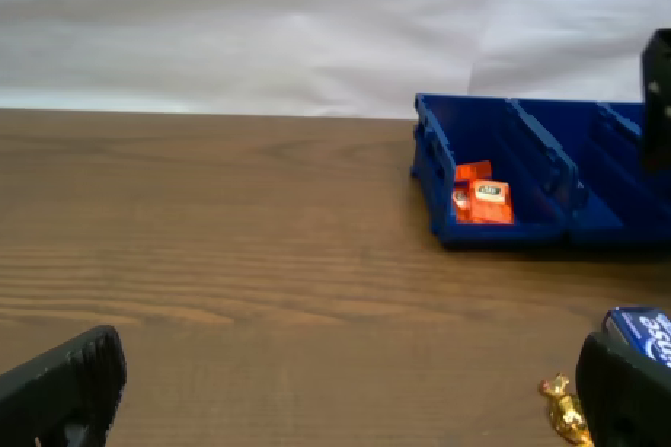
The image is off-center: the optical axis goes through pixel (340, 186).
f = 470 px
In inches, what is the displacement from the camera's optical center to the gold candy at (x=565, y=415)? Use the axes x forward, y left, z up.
(10.6, -5.1, -5.2)

